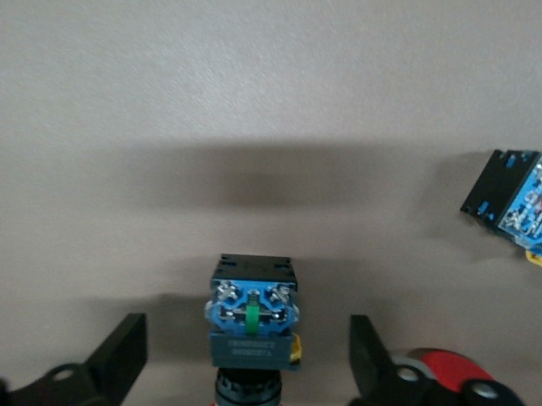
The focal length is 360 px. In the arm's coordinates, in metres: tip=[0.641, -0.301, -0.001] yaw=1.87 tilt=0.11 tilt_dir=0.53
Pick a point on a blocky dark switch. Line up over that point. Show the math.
Blocky dark switch: at (251, 318)
Spot straight below the gripper: (248, 323)
Gap right in the image ≈ 0.003 m
Gap up in the image ≈ 0.015 m
Image right, in the arm's axes = (cos(yaw), sin(yaw)) = (cos(1.87), sin(1.87)) = (-0.295, 0.956)
Image up, in the arm's axes = (-sin(yaw), cos(yaw)) = (-0.956, -0.295)
Move = gap right × image right + gap up × image up = 0.003 × (-0.295, 0.956) + 0.015 × (-0.956, -0.295) = (-0.015, -0.002) m
New position = tip + move = (0.641, -0.301) + (-0.015, -0.002) = (0.626, -0.303) m
Length of the move = √((-0.015)² + (-0.002)²) = 0.015 m
Already lined up (within 0.02 m)? 0.015 < 0.02, so yes
